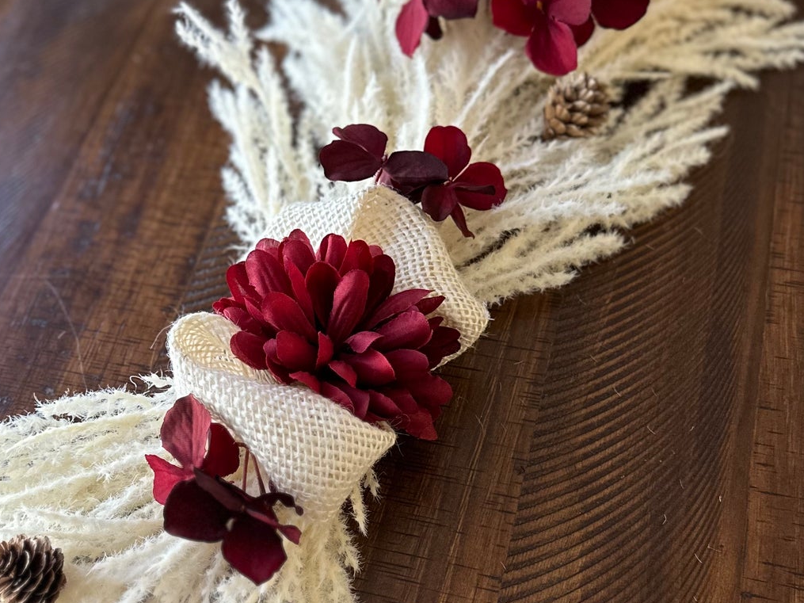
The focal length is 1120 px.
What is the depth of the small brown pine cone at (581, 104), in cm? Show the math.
Opposite edges: (544, 104), (610, 104)
Real size ≈ 4.1 cm
Apparent size = 610 - 544 = 66 px
Depth = focal length * real size / apparent size = 1120 * 4.1 / 66 = 69.6 cm
